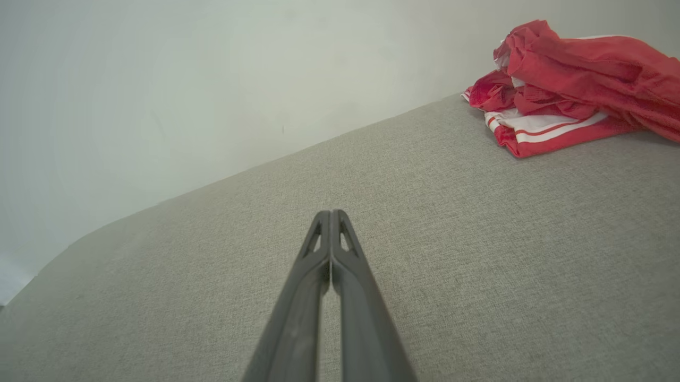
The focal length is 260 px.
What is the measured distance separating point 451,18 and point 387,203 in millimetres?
494

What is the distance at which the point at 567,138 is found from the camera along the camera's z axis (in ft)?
0.773

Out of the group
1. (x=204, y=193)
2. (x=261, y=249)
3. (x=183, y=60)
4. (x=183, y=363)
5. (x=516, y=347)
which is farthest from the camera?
(x=183, y=60)

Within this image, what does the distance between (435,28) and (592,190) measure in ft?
1.578

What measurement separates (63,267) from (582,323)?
2.208 feet

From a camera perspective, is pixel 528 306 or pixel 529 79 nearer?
pixel 528 306

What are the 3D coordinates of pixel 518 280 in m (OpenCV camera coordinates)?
(0.114, 0.057, 0.163)

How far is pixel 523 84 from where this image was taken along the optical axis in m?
0.253

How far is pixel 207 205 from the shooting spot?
401mm

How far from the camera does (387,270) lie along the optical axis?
0.198m

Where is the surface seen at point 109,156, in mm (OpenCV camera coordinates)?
(-591, -87, 656)

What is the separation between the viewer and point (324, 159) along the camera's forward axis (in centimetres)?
38.6

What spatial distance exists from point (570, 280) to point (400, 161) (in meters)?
0.188

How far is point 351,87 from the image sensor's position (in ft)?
1.945

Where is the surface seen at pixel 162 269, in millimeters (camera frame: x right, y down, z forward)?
(-205, 92, 300)

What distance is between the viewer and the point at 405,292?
0.595 ft

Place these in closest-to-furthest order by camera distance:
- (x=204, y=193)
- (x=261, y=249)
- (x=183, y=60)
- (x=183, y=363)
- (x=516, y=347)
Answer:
(x=516, y=347) < (x=183, y=363) < (x=261, y=249) < (x=204, y=193) < (x=183, y=60)

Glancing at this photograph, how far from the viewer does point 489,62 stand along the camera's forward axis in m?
0.572

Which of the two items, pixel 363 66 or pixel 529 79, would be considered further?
pixel 363 66

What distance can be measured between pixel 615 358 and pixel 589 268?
5.1 centimetres

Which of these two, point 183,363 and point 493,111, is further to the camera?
point 493,111

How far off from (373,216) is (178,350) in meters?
0.198

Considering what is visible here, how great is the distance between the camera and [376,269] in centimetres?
20.2
